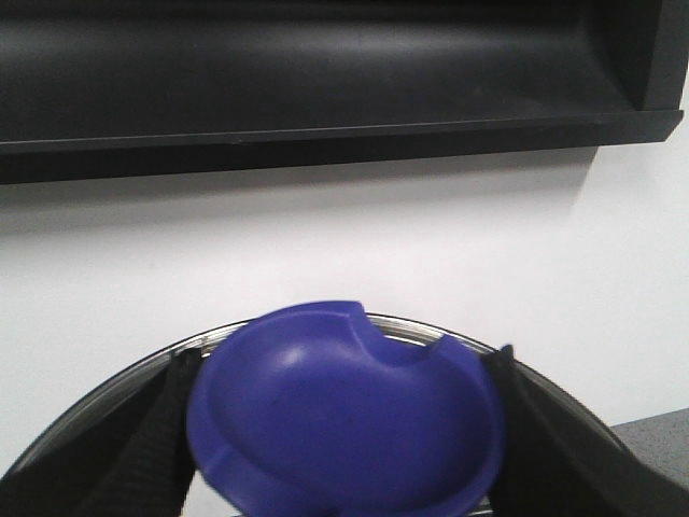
farther one between the spot at pixel [169, 441] and the spot at pixel [636, 263] - The spot at pixel [636, 263].
the spot at pixel [636, 263] → the spot at pixel [388, 96] length - 31.7 centimeters.
the spot at pixel [420, 154] depth (from camera) - 34.8 centimeters.
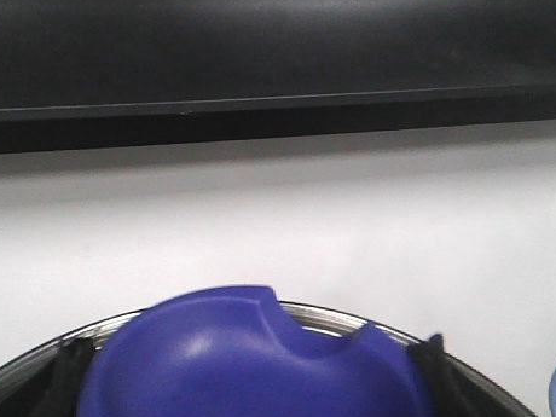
farther one between the spot at pixel [403, 272] and the dark blue knob near [254, 411] - The spot at pixel [403, 272].
the dark blue knob near [254, 411] → the spot at pixel [533, 285] length - 43.4 centimeters.
the spot at pixel [223, 9] depth (from camera) - 33.8 centimeters.
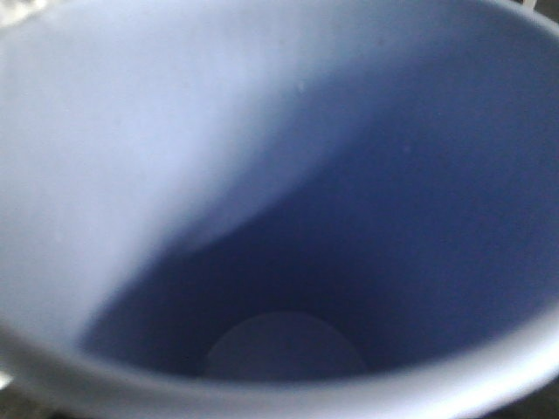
the spot at pixel [42, 216] → the spot at pixel [125, 115] length - 2.9 centimeters.
the spot at pixel [491, 108] depth (from camera) - 9.0 centimeters.
